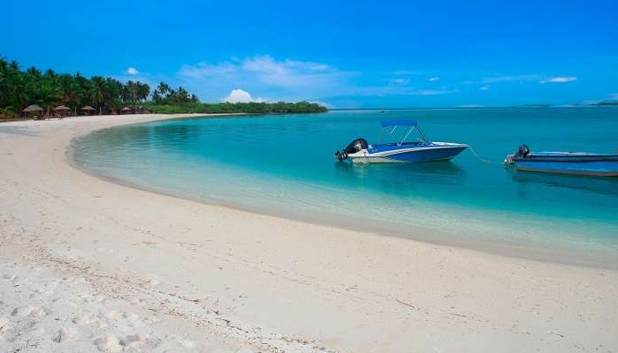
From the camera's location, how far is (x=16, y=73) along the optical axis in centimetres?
6041

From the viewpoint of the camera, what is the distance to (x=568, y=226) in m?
9.93

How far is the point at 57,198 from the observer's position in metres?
10.3

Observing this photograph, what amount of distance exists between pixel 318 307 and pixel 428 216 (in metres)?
6.84

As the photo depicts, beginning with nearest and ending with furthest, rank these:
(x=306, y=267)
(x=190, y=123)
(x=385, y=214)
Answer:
(x=306, y=267), (x=385, y=214), (x=190, y=123)

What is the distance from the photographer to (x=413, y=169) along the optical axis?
68.2ft

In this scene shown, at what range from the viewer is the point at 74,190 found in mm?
11509

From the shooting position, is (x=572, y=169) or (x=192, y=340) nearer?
(x=192, y=340)

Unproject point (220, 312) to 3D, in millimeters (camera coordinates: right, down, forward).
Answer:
(-1033, 1579, 4469)

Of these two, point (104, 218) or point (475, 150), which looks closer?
point (104, 218)

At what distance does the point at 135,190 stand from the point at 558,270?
11.6m

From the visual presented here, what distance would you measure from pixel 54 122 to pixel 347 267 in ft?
179

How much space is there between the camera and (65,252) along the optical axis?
6203 mm

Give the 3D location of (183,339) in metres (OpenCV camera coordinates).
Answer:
(-1.22, 1.58, 3.74)

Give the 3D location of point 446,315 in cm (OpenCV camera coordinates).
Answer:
(168, 170, 470)

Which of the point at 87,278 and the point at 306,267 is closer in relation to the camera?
the point at 87,278

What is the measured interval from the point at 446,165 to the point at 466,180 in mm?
4671

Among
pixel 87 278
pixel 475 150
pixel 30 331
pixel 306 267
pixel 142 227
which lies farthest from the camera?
pixel 475 150

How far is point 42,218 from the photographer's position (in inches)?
323

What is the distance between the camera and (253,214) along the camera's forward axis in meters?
9.99

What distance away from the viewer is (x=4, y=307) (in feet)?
13.3

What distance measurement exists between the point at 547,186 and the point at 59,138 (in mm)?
34355

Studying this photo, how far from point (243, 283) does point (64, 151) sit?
23000 mm
